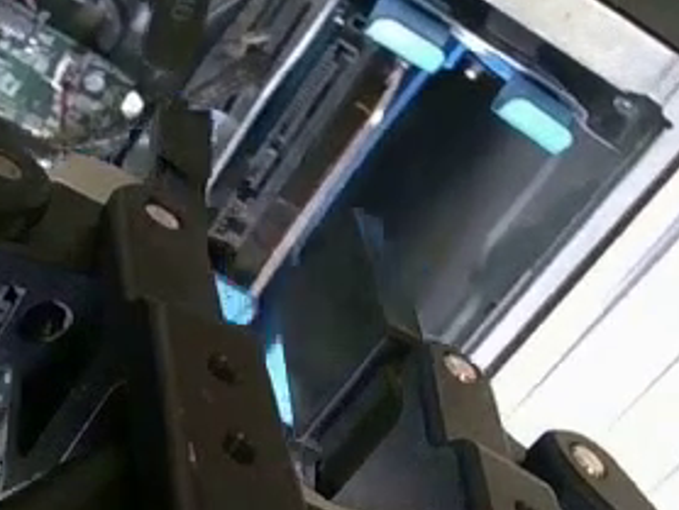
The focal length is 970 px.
**Give me the depth of the spot at pixel (101, 379). Report lengths in cm.**
~9.6 centimeters

**Find the depth of the spot at pixel (18, 508). Report lengths in cm.**
~7.2 centimeters

**Where along the depth axis is the spot at pixel (269, 215), counting from the camera (cm)?**
~21.9 centimeters

**How far does the camera sit from the spot at pixel (526, 57) (cm)?**
~20.2 centimeters

**Between the spot at pixel (455, 333) and the spot at pixel (658, 140), which is at greater depth?**
The spot at pixel (455, 333)

